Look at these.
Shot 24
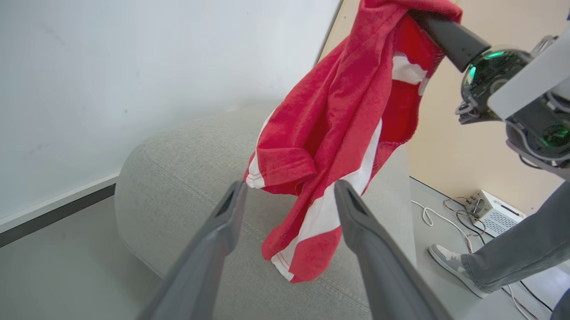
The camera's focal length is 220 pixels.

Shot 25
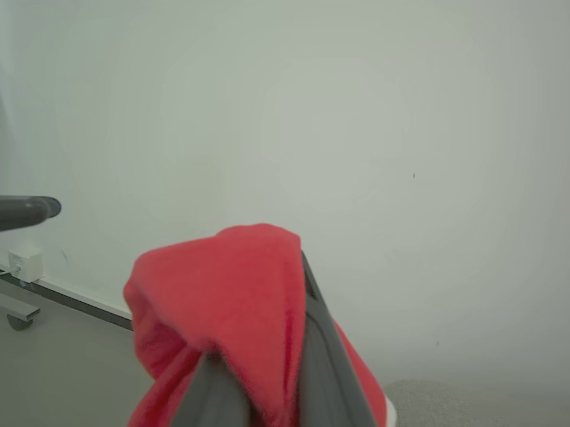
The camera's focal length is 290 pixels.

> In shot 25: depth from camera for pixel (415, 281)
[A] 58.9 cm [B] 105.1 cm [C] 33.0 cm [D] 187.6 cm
A
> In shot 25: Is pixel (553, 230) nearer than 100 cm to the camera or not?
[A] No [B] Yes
B
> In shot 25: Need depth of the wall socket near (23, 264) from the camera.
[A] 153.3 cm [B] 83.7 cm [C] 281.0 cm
B
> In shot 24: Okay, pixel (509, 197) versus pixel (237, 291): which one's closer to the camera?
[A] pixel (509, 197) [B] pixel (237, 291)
B
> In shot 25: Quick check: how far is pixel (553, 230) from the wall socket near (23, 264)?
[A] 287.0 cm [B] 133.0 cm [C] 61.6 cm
B
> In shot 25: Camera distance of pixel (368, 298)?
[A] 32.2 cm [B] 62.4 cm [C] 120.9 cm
B
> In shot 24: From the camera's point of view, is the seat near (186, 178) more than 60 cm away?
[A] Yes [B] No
B
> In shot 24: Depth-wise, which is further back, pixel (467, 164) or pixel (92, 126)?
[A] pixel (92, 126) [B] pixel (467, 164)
B
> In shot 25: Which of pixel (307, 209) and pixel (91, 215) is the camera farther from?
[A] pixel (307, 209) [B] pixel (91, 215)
B
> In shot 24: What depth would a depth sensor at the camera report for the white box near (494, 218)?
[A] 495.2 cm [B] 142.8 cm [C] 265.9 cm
B
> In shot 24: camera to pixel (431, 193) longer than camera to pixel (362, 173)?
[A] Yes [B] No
A
